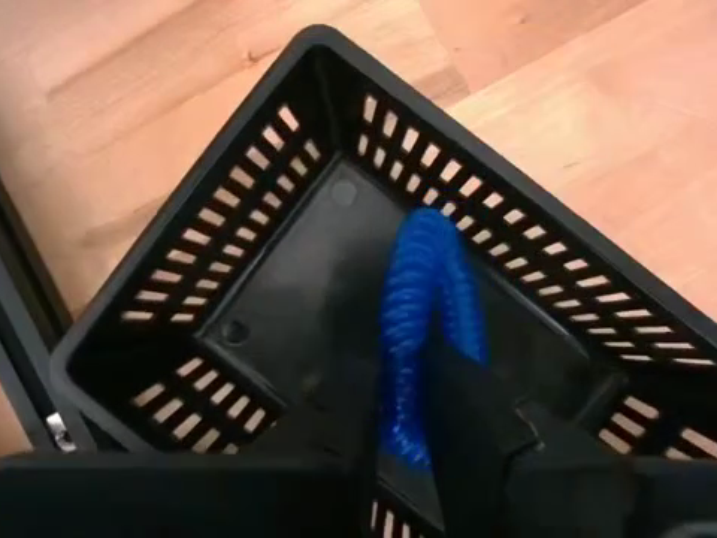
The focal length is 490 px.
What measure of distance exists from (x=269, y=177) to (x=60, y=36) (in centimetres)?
10.5

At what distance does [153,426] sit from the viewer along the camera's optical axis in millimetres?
123

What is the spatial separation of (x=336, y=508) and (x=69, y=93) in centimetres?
19.1

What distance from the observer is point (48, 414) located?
157mm

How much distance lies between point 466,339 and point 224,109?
117mm

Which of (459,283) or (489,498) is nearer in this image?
(489,498)

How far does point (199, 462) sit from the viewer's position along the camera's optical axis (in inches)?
1.36

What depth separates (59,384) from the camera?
0.382 ft

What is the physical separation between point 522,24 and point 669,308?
0.11 m

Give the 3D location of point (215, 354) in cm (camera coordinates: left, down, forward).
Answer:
(5.0, 3.0, 16.7)

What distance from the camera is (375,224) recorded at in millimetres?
169

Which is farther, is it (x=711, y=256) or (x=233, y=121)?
(x=711, y=256)

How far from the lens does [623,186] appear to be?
0.554 feet

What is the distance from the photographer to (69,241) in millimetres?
174

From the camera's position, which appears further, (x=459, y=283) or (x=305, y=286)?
(x=305, y=286)

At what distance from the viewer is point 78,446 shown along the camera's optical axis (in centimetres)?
15.2

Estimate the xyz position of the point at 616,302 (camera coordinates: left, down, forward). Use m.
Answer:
(-0.069, 0.009, 0.130)
